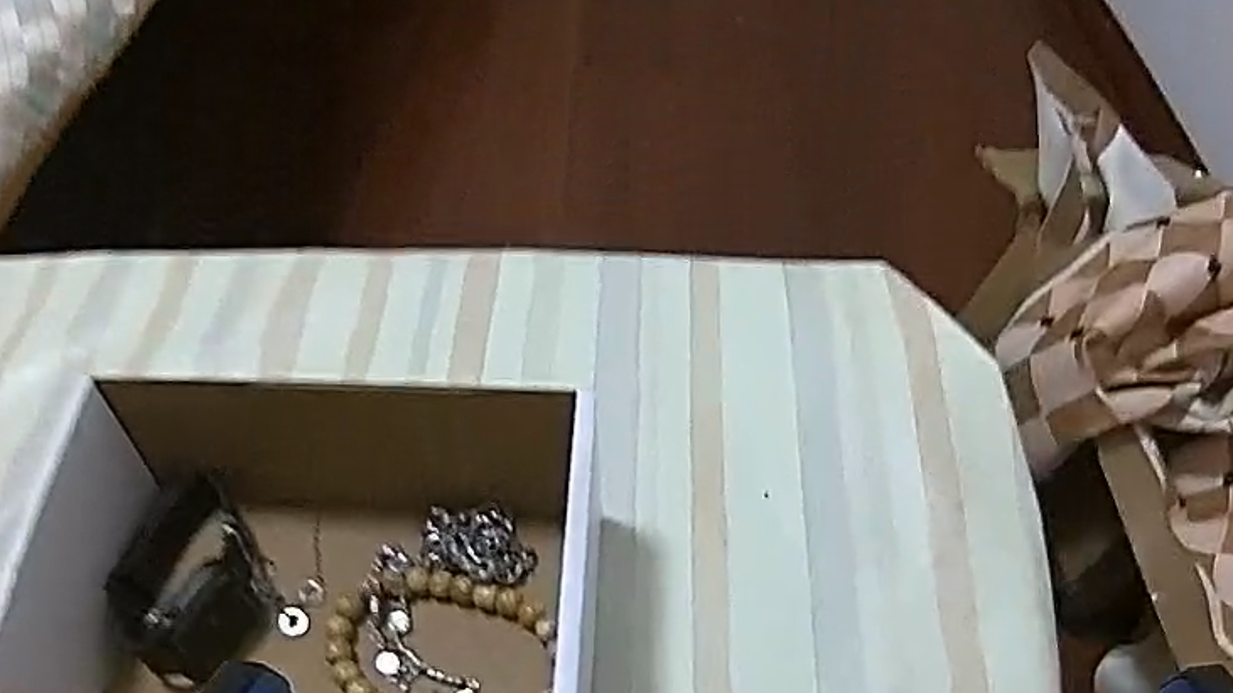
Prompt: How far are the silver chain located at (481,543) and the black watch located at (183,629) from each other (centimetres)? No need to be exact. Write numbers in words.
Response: eleven centimetres

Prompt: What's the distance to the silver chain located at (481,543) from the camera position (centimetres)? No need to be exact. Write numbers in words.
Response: thirty-four centimetres

